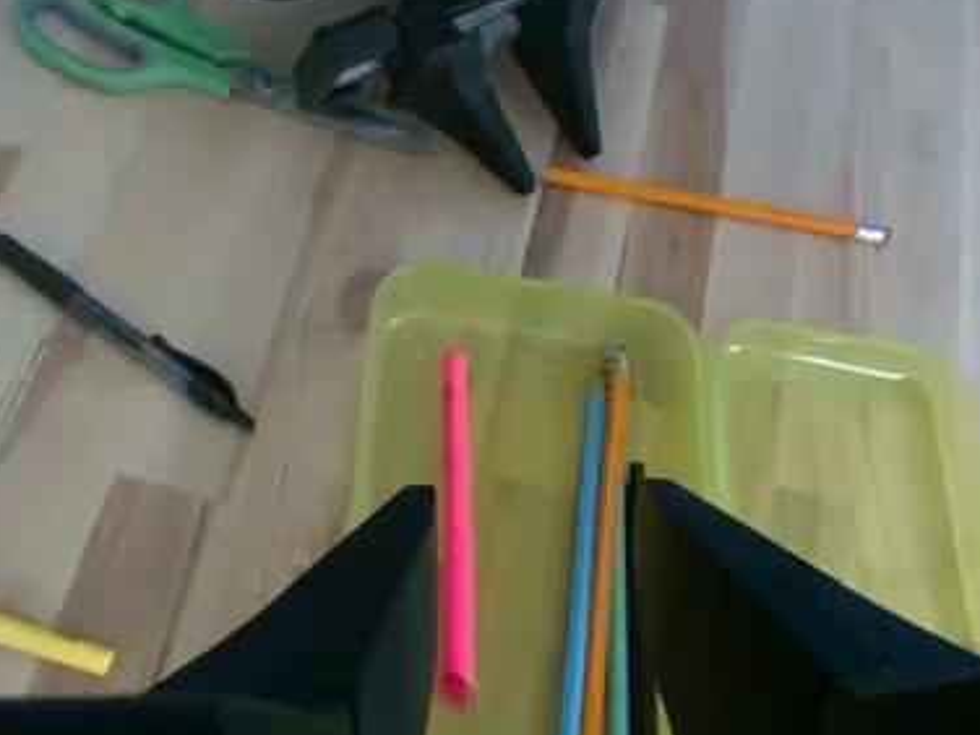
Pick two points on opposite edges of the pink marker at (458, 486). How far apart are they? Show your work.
Physical size ≈ 13.7 cm
Edges: (458, 353), (458, 707)
Size in the image = 707 - 353 = 354 px
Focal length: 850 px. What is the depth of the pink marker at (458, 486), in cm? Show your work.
Distance from the camera = focal length * physical size / size in the image = 850 * 13.7 / 354 = 32.9 cm
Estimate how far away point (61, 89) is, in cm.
36.8
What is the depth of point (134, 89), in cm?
37.2
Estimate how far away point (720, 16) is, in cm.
46.0
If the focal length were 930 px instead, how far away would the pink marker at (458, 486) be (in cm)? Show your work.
Distance from the camera = focal length * physical size / size in the image = 930 * 13.7 / 354 = 36.0 cm
